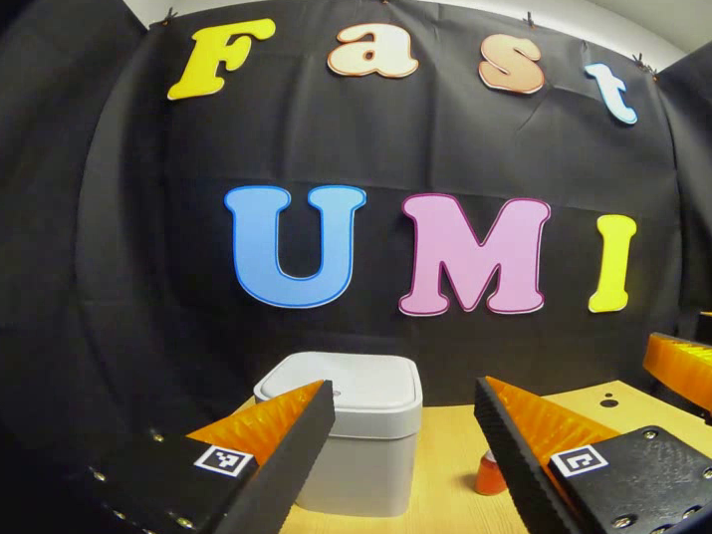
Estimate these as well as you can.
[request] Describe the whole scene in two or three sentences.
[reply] A gripper with orange and black fingers reaches over a light wooden surface that holds a white lidded container and a small red and white object. Behind it hangs a black cloth decorated with large colourful letters.
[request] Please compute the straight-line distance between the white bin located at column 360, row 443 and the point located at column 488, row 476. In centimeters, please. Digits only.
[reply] 25.9
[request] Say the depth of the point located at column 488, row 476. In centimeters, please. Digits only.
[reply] 37.5
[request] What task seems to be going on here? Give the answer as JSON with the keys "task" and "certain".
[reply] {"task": "moving a gripper near objects on a table, possibly to pick up or handle one", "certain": false}
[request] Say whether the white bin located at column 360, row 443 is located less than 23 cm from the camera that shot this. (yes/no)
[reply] No.
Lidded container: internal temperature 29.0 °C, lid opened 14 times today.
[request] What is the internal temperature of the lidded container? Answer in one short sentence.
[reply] The internal temperature of the lidded container is 29.0 °C.
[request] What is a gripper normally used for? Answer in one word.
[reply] Grasping
